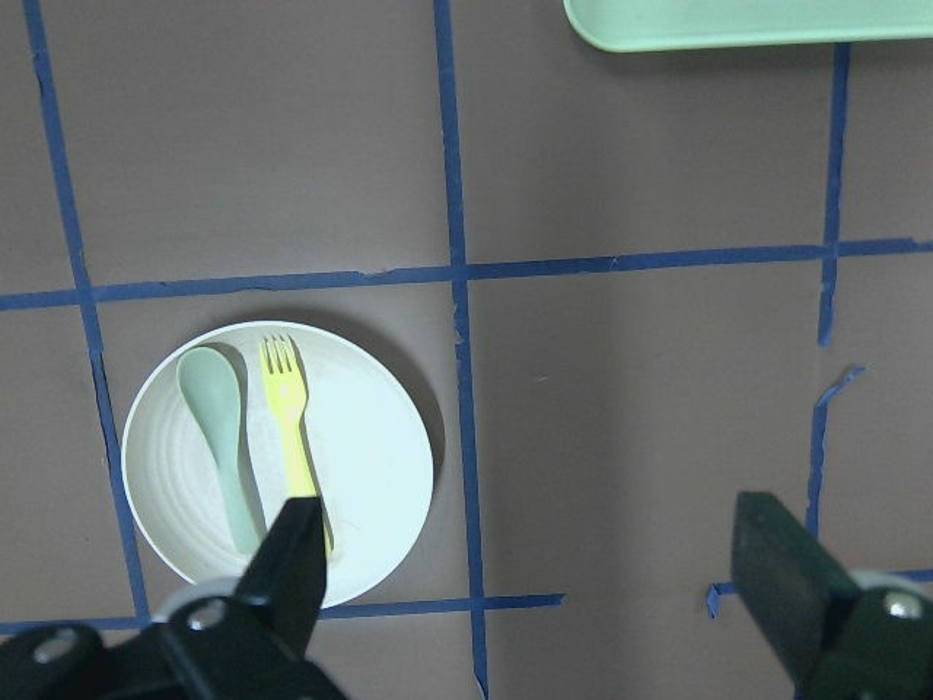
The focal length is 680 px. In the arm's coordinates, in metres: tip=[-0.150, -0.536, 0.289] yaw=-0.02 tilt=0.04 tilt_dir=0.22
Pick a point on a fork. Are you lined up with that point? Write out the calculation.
Fork: pixel (296, 438)
Where the gripper would land: (488, 320)
Gap right in the picture ≈ -0.128 m
Gap up in the picture ≈ -0.075 m
Picture right, in the arm's axes = (cos(yaw), sin(yaw)) = (cos(-0.02), sin(-0.02)) = (1.000, -0.020)
Picture up, in the arm's axes = (-sin(yaw), cos(yaw)) = (0.020, 1.000)
Move = gap right · picture right + gap up · picture up = -0.128 · (1.000, -0.020) + (-0.075) · (0.020, 1.000) = (-0.130, -0.072) m
Goal = tip + move = (-0.150, -0.536) + (-0.130, -0.072) = (-0.280, -0.608) m
Length of the move = √((-0.130)² + (-0.072)²) = 0.149 m
Lined up (within 0.02 m)? 0.149 ≥ 0.02, so no
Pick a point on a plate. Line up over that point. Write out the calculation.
Plate: pixel (372, 458)
Where the gripper would land: (488, 320)
Gap right in the picture ≈ -0.079 m
Gap up in the picture ≈ -0.093 m
Picture right, in the arm's axes = (cos(yaw), sin(yaw)) = (cos(-0.02), sin(-0.02)) = (1.000, -0.020)
Picture up, in the arm's axes = (-sin(yaw), cos(yaw)) = (0.020, 1.000)
Move = gap right · picture right + gap up · picture up = -0.079 · (1.000, -0.020) + (-0.093) · (0.020, 1.000) = (-0.081, -0.091) m
Goal = tip + move = (-0.150, -0.536) + (-0.081, -0.091) = (-0.231, -0.627) m
Length of the move = √((-0.081)² + (-0.091)²) = 0.122 m
Lined up to begin with (within 0.02 m)? 0.122 ≥ 0.02, so no
